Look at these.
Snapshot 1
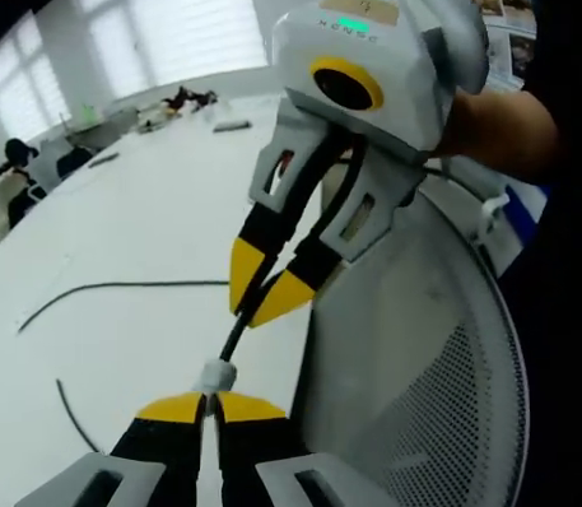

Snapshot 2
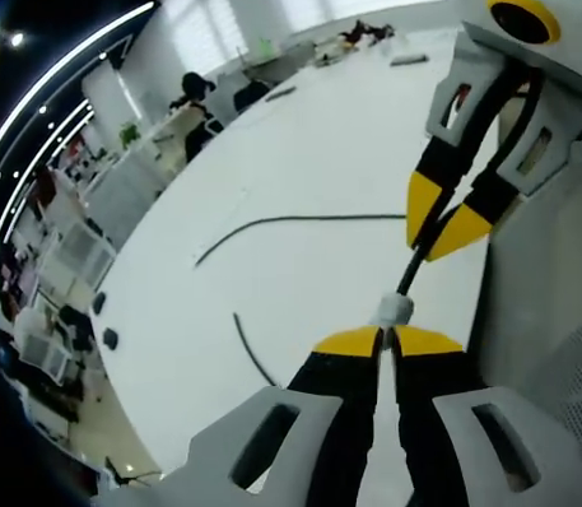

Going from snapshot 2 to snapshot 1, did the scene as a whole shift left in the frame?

yes

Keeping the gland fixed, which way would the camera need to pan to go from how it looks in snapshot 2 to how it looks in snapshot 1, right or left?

right

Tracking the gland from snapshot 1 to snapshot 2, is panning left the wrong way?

yes

